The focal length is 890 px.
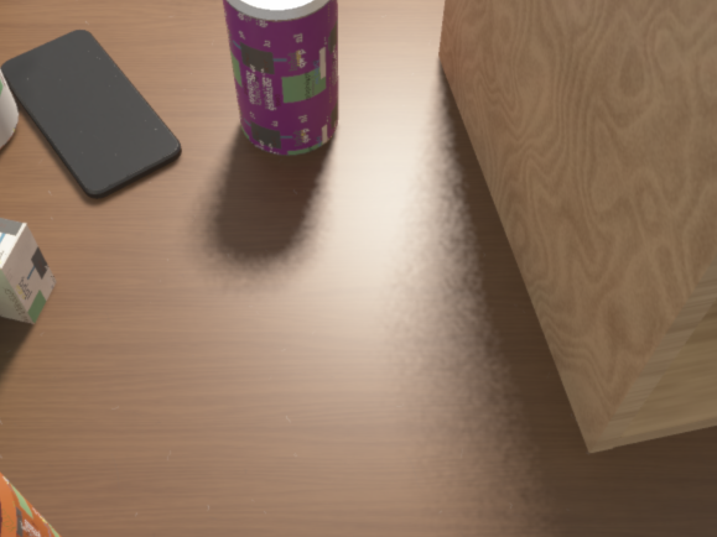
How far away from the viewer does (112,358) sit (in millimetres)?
503

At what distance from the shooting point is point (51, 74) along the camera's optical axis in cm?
61.1

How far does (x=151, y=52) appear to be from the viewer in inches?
25.01

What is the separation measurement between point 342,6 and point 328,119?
5.36 inches

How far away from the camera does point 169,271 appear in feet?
1.755

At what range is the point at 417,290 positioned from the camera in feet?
1.739

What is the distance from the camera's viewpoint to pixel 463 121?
602 mm

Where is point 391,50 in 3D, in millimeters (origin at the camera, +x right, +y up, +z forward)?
(24, 158, 640)

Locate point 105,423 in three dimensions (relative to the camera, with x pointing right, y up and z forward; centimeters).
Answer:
(-13.8, -8.5, 48.1)

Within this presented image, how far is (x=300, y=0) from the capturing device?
48.7 cm

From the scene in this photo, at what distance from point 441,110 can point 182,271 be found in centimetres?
21.0

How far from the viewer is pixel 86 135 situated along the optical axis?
22.89 inches

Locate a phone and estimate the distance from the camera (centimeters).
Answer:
(91, 113), 59.2 centimeters
